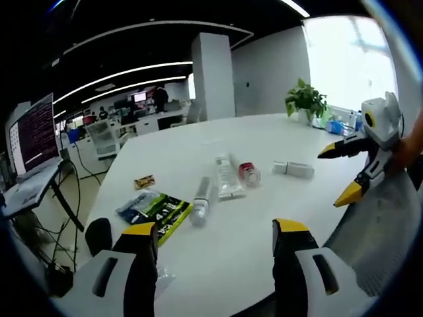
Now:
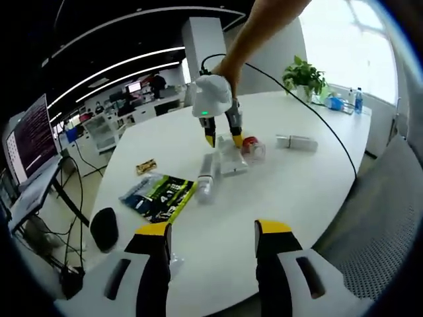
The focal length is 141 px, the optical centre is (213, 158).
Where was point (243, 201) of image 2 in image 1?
[235, 226]
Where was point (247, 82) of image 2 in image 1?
[250, 102]
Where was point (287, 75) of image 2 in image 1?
[290, 98]
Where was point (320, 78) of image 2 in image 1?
[322, 102]
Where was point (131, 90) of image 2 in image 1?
[136, 99]
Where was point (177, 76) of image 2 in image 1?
[183, 91]
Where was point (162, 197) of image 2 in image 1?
[158, 215]
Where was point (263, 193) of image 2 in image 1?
[255, 220]
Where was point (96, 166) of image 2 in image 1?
[94, 171]
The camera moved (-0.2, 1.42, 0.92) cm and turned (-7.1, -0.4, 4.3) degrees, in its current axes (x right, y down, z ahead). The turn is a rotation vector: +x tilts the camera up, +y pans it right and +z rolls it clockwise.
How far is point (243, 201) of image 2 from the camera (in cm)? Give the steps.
Match in image 1: (235, 226)
Lens distortion: too large to triangulate
Depth by eye ≈ 22.5 cm
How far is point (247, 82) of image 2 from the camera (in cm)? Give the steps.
Match in image 1: (250, 102)
Lens distortion: too large to triangulate
Depth by eye ≈ 310.0 cm
